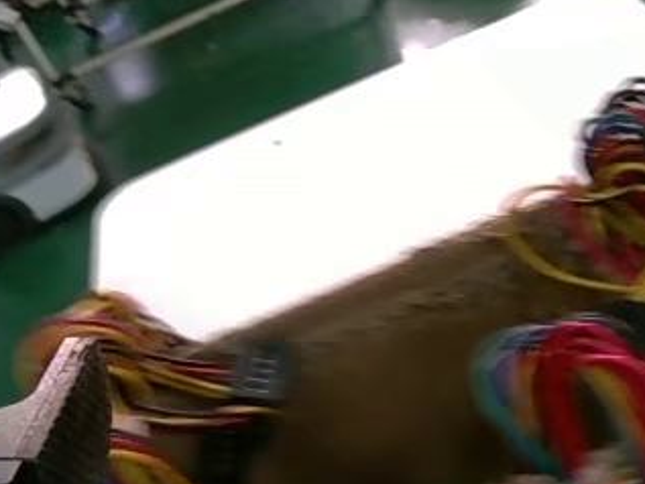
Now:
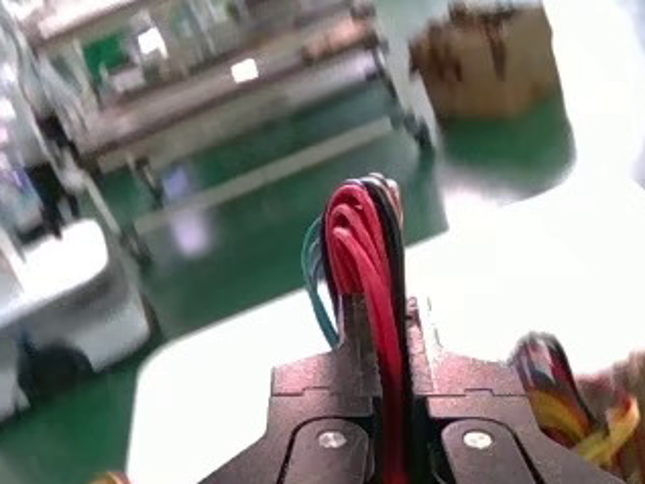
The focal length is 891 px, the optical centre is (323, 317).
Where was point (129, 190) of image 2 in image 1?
[62, 33]
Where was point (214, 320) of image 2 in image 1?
[165, 162]
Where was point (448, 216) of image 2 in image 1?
[403, 48]
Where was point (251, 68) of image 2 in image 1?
out of view
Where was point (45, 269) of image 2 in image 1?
out of view
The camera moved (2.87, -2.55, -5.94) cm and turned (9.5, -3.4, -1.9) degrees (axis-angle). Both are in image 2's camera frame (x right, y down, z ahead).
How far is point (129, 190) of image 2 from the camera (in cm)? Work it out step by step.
Match in image 1: (62, 33)
Lens distortion: small
With the camera's turn undone = (62, 33) rotated by (-9.5, 3.4, 1.9) degrees = (134, 185)
Shift in x = 134 - 129 = 5 px, too small to triangulate
Estimated depth ≈ 403.9 cm
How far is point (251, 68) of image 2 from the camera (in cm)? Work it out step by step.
Match in image 1: out of view, so can't triangulate
Estimated depth ≈ 319.4 cm
